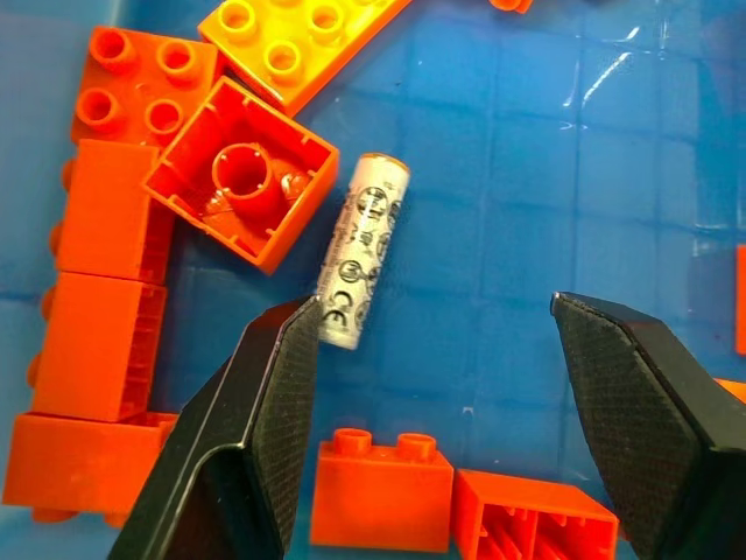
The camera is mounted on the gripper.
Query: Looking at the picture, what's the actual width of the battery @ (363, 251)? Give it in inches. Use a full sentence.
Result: The physical width of the battery @ (363, 251) comes out to 0.6in.
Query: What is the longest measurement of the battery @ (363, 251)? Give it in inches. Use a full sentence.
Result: The estimated length of the battery @ (363, 251) is 1.9in.
